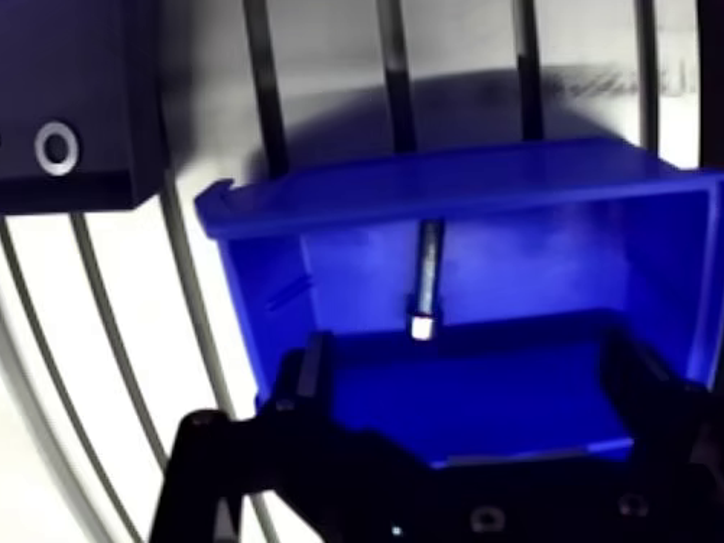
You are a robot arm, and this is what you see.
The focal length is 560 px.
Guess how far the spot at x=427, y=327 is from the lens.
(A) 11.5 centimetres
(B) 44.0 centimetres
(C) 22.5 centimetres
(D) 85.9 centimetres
C
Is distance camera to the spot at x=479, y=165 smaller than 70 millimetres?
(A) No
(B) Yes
A
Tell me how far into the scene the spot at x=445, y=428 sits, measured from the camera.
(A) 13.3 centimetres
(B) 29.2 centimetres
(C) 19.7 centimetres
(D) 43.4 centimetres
C
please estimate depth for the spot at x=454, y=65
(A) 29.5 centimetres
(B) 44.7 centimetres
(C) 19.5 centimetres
C
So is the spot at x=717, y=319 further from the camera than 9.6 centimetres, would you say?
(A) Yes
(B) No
A
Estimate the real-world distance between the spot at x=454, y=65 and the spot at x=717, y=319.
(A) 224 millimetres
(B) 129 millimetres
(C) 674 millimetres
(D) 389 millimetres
B
